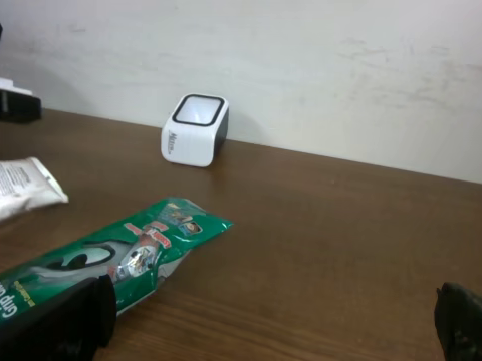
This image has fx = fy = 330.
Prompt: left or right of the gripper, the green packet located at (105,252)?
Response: left

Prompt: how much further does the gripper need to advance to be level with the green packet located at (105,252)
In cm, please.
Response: 19.0 cm

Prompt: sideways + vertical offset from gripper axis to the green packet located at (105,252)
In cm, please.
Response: left: 16.1 cm, down: 12.8 cm

